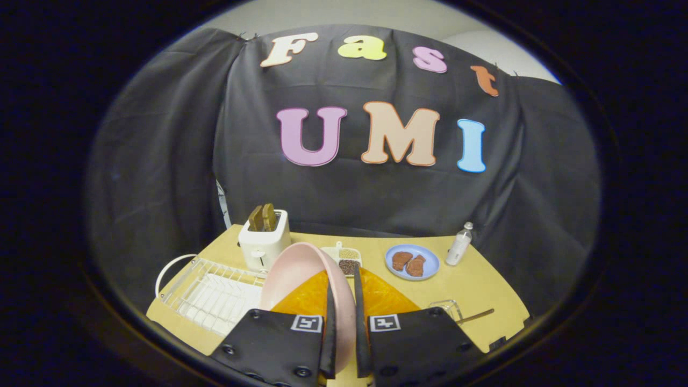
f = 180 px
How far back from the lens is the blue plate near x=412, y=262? approximately 55.3 centimetres
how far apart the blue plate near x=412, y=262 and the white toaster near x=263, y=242 approximately 48.3 centimetres
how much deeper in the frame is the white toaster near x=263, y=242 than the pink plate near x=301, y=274 approximately 20.4 centimetres
